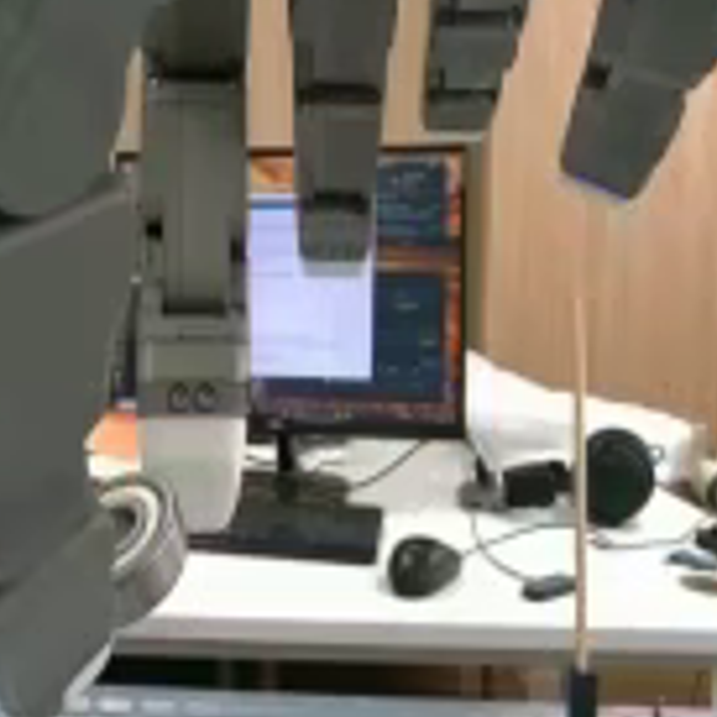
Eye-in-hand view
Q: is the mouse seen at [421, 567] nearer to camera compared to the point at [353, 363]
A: Yes.
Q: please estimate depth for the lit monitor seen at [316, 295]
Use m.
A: 1.042 meters.
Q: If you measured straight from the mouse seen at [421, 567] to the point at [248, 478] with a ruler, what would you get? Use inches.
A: 15.9 inches.
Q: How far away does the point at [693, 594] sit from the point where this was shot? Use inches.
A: 30.7 inches.
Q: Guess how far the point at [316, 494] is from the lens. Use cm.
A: 101.1 centimeters.
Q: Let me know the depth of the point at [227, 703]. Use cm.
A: 38.6 centimeters.
